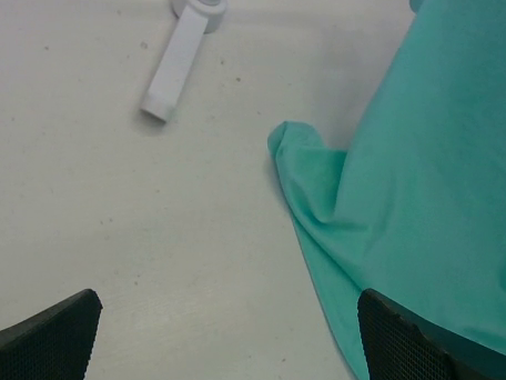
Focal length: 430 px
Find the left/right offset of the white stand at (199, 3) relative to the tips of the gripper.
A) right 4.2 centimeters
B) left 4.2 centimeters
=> B
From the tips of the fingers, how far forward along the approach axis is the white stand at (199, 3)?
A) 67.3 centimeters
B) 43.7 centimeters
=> B
